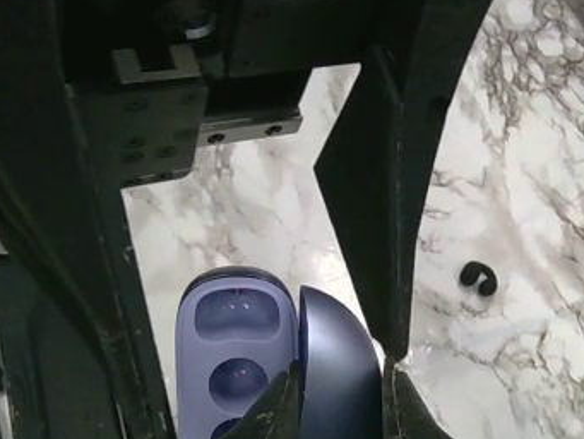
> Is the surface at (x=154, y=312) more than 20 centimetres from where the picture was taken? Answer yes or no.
yes
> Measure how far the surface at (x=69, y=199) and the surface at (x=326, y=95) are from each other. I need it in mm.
403 millimetres
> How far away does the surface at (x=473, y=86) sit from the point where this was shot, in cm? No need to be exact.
53 centimetres
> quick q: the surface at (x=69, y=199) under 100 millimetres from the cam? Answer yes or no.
no
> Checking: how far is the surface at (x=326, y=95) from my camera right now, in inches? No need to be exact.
21 inches
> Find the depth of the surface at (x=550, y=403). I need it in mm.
398 millimetres
